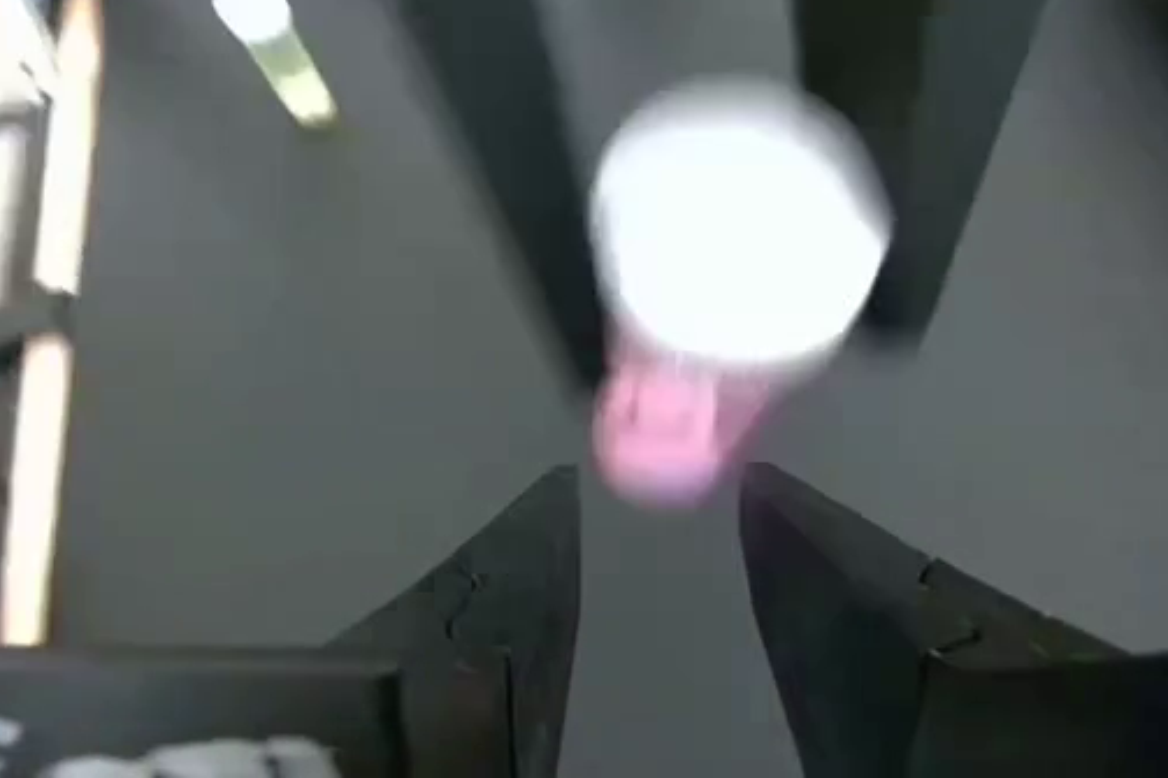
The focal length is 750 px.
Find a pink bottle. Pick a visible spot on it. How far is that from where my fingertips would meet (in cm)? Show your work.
Where the fingertips would meet: at (659, 491), depth ≈ 10.9 cm
Pink bottle: at (739, 207), depth ≈ 7.1 cm
Ahead = object depth - fingertip depth = 7.1 - 10.9 = -3.8 cm
Right of the fingertips ≈ 0.4 cm
Down from the fingertips ≈ -3.3 cm
Total distance = sqrt(ahead^2 + right^2 + down^2) = sqrt((-3.8)^2 + 0.4^2 + (-3.3)^2) = 5.0 cm
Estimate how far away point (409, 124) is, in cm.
36.1
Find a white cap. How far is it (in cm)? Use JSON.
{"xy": [249, 3], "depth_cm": 32.2}
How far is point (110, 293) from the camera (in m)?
0.34
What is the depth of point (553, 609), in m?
0.07
